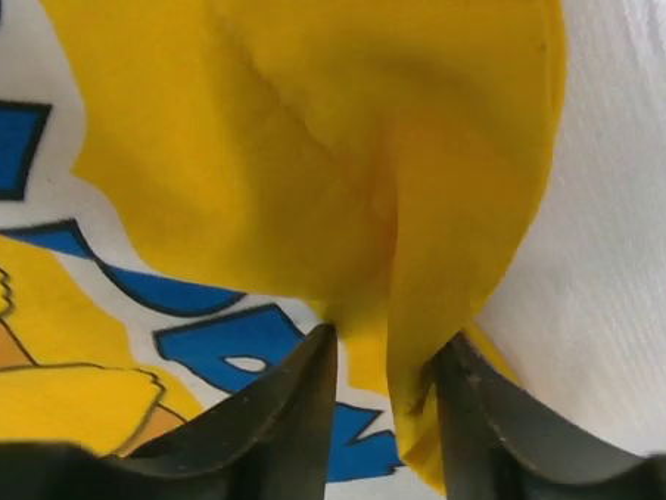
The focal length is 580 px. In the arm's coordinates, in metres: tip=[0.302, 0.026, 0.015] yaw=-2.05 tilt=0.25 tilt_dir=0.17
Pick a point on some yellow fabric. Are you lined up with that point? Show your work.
Yellow fabric: pixel (319, 78)
Spot straight below the gripper: (384, 331)
Offset right in the picture ≈ -0.011 m
Offset up in the picture ≈ 0.069 m
Picture right, in the arm's axes = (cos(yaw), sin(yaw)) = (cos(-2.05), sin(-2.05)) = (-0.461, -0.887)
Picture up, in the arm's axes = (-sin(yaw), cos(yaw)) = (0.887, -0.461)
Move = offset right × picture right + offset up × picture up = -0.011 × (-0.461, -0.887) + 0.069 × (0.887, -0.461) = (0.066, -0.022) m
Goal = tip + move = (0.302, 0.026) + (0.066, -0.022) = (0.368, 0.004) m
Distance to move = √(0.066² + (-0.022)²) = 0.070 m
Lined up (within 0.02 m)? 0.070 ≥ 0.02, so no
